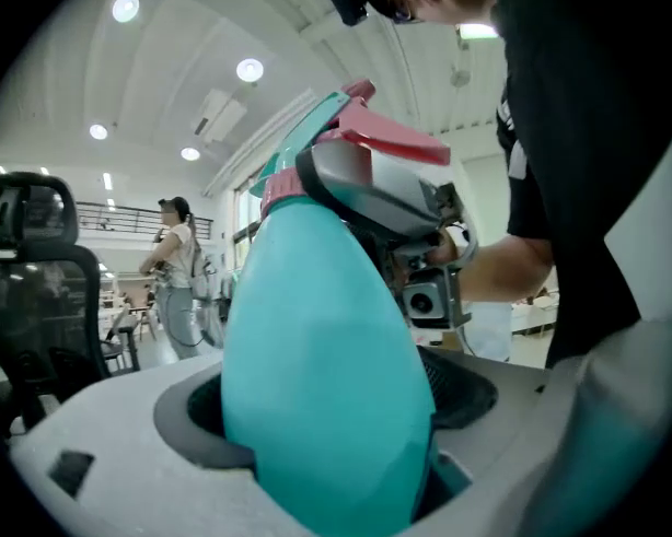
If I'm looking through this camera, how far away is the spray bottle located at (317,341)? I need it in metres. Roughly 0.058 metres.
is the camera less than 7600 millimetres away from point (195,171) Yes.
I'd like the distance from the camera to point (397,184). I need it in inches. Its depth is about 2.7 inches.
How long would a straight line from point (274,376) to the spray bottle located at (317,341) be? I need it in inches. approx 0.9 inches
